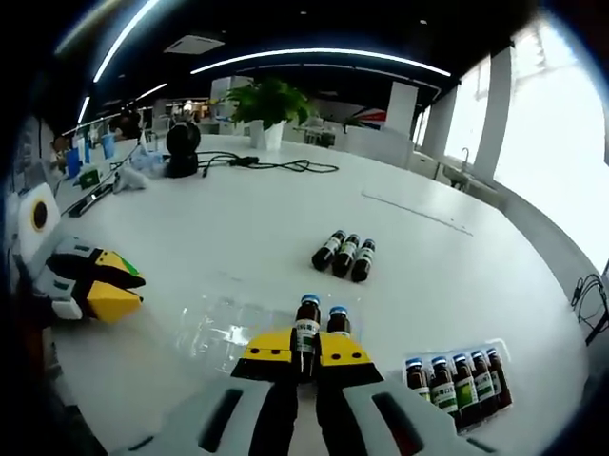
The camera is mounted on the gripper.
camera-to-surface at (370, 145) distance:
125.2 cm
the surface at (415, 105) camera range:
419.3 cm
depth of the surface at (266, 285):
18.7 cm
